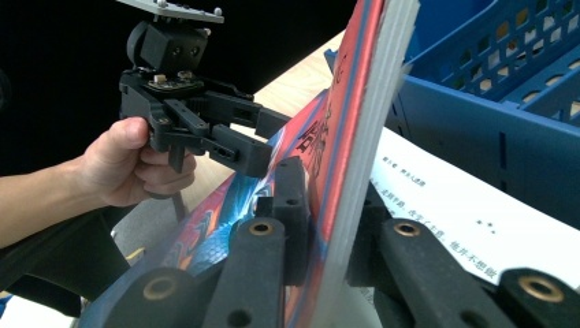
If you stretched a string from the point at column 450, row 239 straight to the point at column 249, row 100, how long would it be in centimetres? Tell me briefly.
Approximately 20.5 cm.
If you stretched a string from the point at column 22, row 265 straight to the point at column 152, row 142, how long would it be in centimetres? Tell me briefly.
Approximately 28.4 cm.
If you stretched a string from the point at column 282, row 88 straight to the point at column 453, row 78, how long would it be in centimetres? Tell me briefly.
Approximately 30.2 cm.
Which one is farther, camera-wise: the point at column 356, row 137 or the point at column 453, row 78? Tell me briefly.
Farther: the point at column 453, row 78
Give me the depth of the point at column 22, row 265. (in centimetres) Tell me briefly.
Roughly 33.6 cm.
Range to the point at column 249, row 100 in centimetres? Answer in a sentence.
It's about 26.6 cm away.
